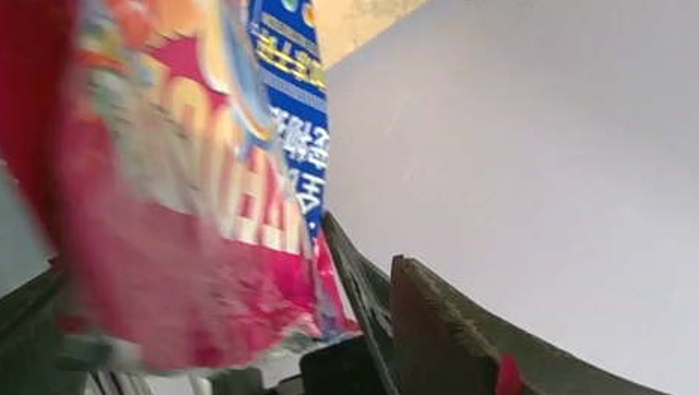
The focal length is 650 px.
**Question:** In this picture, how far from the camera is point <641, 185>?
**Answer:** about 771 millimetres

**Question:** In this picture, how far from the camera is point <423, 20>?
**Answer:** about 840 millimetres

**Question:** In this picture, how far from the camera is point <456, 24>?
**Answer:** about 831 millimetres

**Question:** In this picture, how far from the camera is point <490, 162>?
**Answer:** about 806 millimetres

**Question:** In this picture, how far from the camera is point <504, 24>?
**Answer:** about 820 millimetres

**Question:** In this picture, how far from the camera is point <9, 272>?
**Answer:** about 828 millimetres

